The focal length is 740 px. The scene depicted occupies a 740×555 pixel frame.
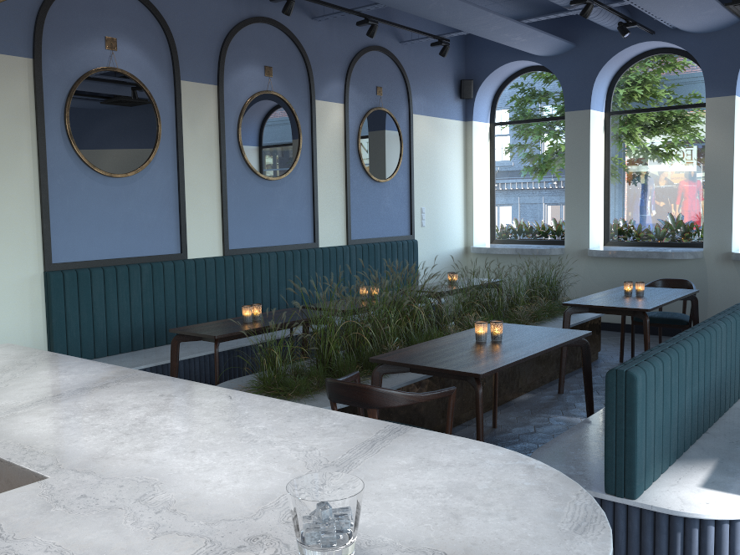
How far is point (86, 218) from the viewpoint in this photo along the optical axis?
5.62 metres

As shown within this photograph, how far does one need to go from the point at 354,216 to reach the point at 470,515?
7.11 meters

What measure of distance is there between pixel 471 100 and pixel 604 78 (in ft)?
5.72

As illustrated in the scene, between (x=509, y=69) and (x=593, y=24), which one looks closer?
(x=593, y=24)

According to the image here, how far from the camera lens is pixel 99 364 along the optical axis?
93.3 inches

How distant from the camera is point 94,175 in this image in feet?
18.5

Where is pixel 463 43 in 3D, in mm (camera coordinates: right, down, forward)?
(1252, -3127, 9895)

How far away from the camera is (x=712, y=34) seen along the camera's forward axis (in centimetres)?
810

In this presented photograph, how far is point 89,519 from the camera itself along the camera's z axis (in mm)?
1187

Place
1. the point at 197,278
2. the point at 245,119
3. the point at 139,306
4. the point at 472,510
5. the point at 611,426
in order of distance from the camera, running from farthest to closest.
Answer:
1. the point at 245,119
2. the point at 197,278
3. the point at 139,306
4. the point at 611,426
5. the point at 472,510

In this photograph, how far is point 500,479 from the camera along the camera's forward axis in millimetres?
1340

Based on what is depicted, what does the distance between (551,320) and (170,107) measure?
393 centimetres

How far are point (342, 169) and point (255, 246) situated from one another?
5.04 ft

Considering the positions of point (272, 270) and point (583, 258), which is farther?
point (583, 258)

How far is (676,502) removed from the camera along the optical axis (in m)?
2.84

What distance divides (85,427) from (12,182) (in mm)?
4066

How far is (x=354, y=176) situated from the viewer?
818cm

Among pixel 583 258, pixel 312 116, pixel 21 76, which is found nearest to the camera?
pixel 21 76

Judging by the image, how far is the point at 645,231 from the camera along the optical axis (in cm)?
921

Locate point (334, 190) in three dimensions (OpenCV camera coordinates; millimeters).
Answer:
(-386, -928, 7921)

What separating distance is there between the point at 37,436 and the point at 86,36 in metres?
4.71

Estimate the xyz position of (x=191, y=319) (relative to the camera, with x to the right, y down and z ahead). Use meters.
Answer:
(-1.54, 0.36, 6.38)

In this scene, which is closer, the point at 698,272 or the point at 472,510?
the point at 472,510
